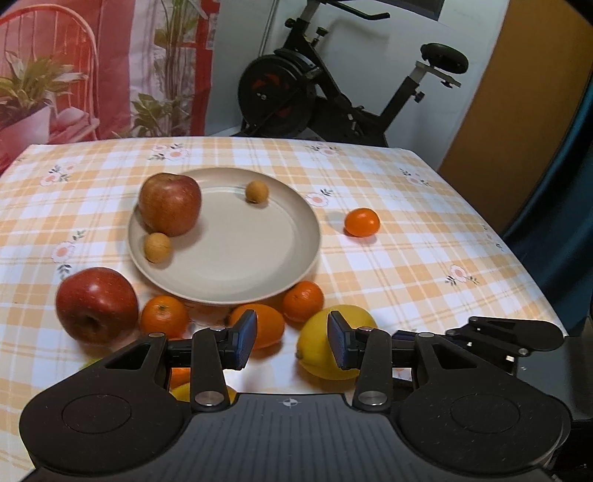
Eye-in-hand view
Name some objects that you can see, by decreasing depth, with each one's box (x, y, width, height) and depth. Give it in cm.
1. black exercise bike: [238, 0, 230, 147], 118.5 cm
2. small brown longan: [245, 181, 24, 23], 31.5 cm
3. beige plate: [128, 168, 193, 137], 27.1 cm
4. red apple: [138, 173, 64, 64], 22.7 cm
5. yellow round fruit: [144, 232, 28, 32], 22.6 cm
6. yellow round fruit: [295, 305, 82, 75], 17.7 cm
7. red apple: [56, 267, 83, 77], 15.1 cm

